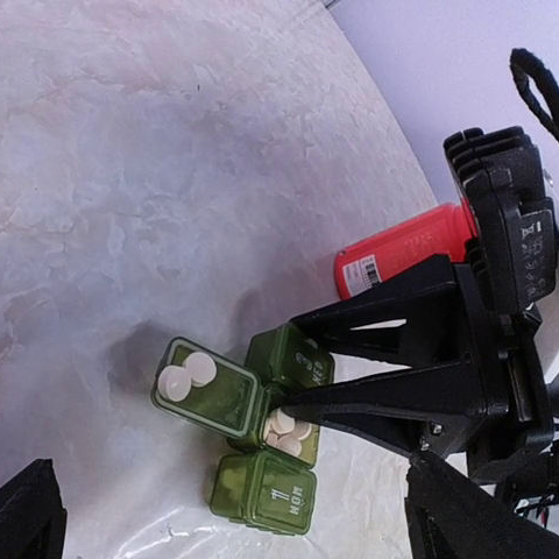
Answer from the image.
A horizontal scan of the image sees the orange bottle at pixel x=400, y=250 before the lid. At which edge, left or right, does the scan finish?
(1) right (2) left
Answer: (2) left
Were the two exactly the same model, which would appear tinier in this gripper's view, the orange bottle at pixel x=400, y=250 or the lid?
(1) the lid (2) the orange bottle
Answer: (2) the orange bottle
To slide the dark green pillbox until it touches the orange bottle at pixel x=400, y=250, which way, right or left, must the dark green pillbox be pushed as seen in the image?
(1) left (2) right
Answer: (2) right
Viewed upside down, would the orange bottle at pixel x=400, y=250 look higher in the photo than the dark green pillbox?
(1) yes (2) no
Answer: (2) no
